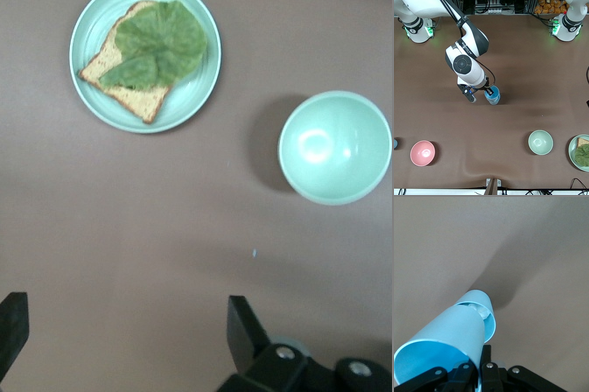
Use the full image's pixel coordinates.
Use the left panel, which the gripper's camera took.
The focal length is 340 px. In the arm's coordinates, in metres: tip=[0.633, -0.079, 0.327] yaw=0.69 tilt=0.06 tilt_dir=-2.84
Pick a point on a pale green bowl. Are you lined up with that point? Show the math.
Pale green bowl: at (336, 147)
Going straight down, the gripper lands at: (155, 214)
Gap right in the picture ≈ 0.243 m
Gap up in the picture ≈ 0.090 m
Picture right, in the arm's axes = (cos(yaw), sin(yaw)) = (cos(0.69), sin(0.69)) = (0.771, 0.637)
Picture up, in the arm's axes = (-sin(yaw), cos(yaw)) = (-0.637, 0.771)
Move = gap right · picture right + gap up · picture up = 0.243 · (0.771, 0.637) + 0.090 · (-0.637, 0.771) = (0.130, 0.224) m
New position = tip + move = (0.633, -0.079) + (0.130, 0.224) = (0.763, 0.145) m
Length of the move = √(0.130² + 0.224²) = 0.259 m
Lined up (within 0.02 m)? 0.259 ≥ 0.02, so no
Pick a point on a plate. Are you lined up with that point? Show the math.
Plate: at (91, 35)
Going straight down, the gripper lands at: (155, 214)
Gap right in the picture ≈ -0.082 m
Gap up in the picture ≈ 0.246 m
Picture right, in the arm's axes = (cos(yaw), sin(yaw)) = (cos(0.69), sin(0.69)) = (0.771, 0.637)
Picture up, in the arm's axes = (-sin(yaw), cos(yaw)) = (-0.637, 0.771)
Move = gap right · picture right + gap up · picture up = -0.082 · (0.771, 0.637) + 0.246 · (-0.637, 0.771) = (-0.220, 0.137) m
New position = tip + move = (0.633, -0.079) + (-0.220, 0.137) = (0.413, 0.058) m
Length of the move = √((-0.220)² + 0.137²) = 0.259 m
Lined up (within 0.02 m)? 0.259 ≥ 0.02, so no
